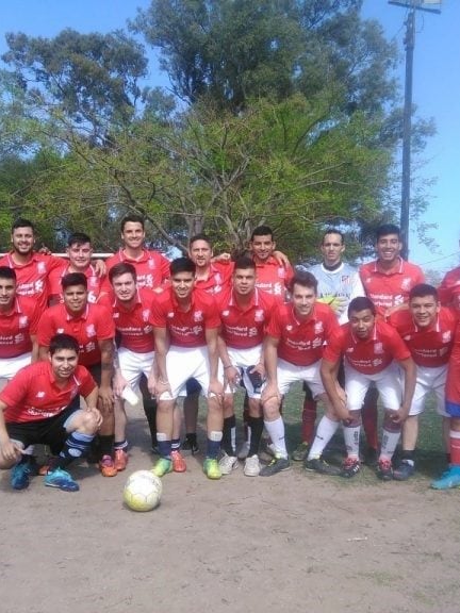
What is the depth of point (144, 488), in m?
4.430
